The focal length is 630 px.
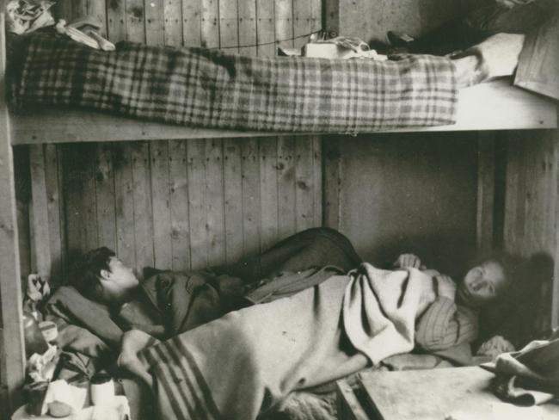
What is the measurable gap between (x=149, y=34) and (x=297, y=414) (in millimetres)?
1652

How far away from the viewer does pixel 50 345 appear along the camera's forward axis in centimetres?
206

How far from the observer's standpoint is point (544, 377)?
164cm

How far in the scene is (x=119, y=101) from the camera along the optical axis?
6.07ft

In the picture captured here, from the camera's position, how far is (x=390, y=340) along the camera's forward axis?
2164 millimetres

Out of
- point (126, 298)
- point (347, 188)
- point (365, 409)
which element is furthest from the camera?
point (347, 188)

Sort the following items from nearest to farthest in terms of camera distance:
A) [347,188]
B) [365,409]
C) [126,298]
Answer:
[365,409] → [126,298] → [347,188]

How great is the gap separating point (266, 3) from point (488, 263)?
143cm

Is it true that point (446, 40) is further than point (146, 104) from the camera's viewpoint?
Yes

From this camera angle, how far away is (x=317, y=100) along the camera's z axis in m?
1.96

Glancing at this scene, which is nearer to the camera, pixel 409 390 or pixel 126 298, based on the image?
pixel 409 390

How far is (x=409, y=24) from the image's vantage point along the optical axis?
285 centimetres

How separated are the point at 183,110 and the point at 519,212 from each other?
1450 millimetres

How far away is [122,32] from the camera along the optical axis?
8.69 ft

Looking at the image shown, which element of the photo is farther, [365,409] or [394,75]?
[394,75]

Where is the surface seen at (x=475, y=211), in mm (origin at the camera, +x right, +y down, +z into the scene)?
(922, 6, 2988)

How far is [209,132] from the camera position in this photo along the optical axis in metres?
1.96

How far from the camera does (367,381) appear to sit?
1.72 meters

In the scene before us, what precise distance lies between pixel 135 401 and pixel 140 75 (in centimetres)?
99

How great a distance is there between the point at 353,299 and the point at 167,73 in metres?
1.02

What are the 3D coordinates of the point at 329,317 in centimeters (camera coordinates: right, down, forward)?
(17, 37, 219)

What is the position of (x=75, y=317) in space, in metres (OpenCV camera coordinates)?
(-0.74, 0.39, 2.29)

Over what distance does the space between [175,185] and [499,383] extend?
162 centimetres
